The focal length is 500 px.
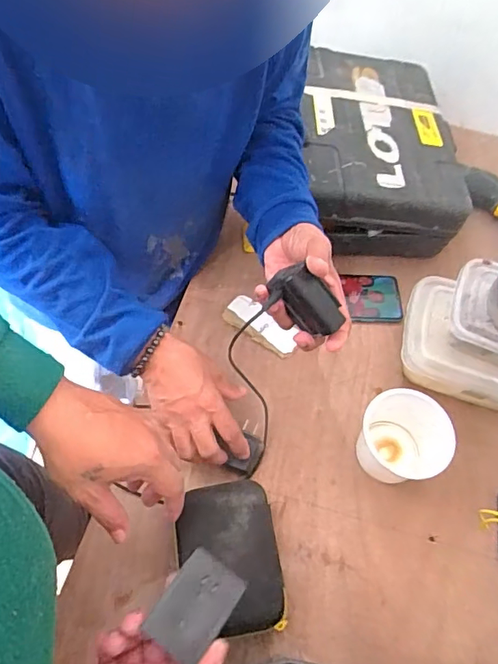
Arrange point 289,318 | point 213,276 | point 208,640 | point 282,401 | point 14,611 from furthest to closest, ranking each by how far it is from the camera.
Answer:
point 213,276, point 282,401, point 289,318, point 208,640, point 14,611

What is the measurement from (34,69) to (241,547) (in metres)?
0.46

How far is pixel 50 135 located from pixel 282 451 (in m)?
0.41

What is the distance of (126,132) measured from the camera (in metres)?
0.46

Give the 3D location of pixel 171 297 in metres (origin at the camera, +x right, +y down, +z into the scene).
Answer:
(-0.107, -0.048, 0.682)

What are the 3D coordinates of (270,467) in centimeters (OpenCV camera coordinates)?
(2.5, 15.7, 57.3)

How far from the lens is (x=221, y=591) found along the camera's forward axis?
1.280 feet

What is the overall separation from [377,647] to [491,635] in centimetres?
12.2

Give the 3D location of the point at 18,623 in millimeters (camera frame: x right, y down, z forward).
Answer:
(-122, 154, 262)

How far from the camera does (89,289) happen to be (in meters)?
0.50

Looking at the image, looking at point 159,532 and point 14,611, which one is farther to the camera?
point 159,532

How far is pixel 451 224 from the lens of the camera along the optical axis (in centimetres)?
66.1

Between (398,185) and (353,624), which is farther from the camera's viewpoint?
(398,185)

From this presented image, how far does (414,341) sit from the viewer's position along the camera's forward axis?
1.914 ft

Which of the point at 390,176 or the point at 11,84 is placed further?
the point at 390,176

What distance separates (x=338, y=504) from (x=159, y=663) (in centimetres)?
25.3

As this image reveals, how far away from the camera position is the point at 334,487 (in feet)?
1.87

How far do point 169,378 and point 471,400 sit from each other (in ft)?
1.21

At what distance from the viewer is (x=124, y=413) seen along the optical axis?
0.41 m

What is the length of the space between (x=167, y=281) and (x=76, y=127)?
0.847 feet

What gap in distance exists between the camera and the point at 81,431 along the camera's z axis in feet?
1.26

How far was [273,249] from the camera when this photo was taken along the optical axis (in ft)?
1.73

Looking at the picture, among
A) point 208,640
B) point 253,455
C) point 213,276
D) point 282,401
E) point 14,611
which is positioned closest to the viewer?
point 14,611
